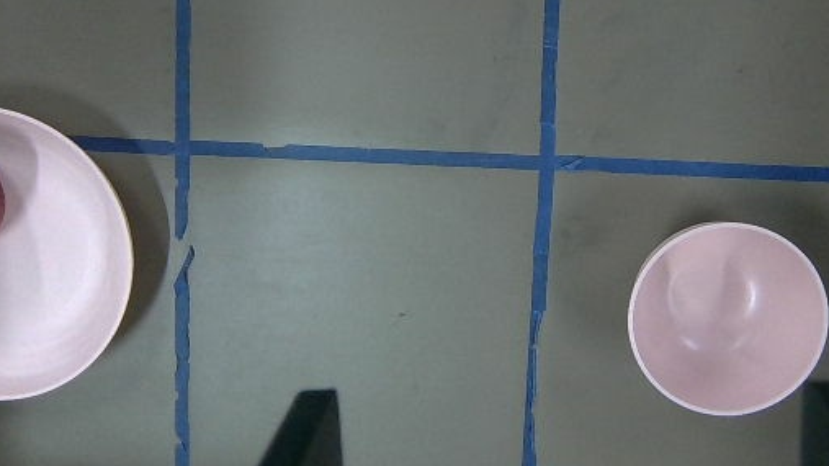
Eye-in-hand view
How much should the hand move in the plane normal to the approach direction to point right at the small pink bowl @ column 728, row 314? Right 131 mm, down 103 mm.
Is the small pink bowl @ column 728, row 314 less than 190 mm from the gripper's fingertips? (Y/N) N.
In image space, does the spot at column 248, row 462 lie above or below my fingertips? Below.
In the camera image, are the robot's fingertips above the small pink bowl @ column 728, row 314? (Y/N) N.
